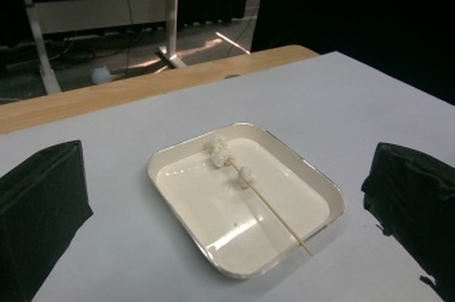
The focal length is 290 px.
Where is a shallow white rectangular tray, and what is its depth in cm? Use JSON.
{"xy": [240, 234], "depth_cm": 25.0}
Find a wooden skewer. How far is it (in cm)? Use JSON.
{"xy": [301, 242], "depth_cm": 23.9}
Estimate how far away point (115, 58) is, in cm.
186.4
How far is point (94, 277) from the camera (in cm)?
21.4
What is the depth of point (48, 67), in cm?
157.8
